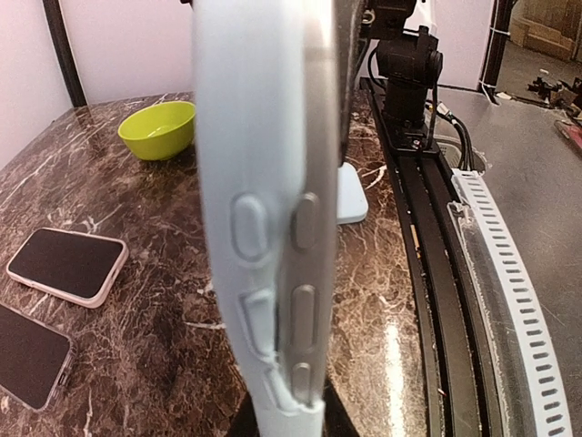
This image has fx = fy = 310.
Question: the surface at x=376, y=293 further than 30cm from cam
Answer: no

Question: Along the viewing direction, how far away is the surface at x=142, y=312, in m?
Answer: approximately 0.233m

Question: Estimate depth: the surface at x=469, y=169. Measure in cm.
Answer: approximately 35.8cm

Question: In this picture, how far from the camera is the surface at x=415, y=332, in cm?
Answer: approximately 21.1cm

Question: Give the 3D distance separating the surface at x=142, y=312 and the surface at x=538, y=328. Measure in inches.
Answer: approximately 13.3in

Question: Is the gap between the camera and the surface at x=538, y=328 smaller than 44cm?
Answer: yes

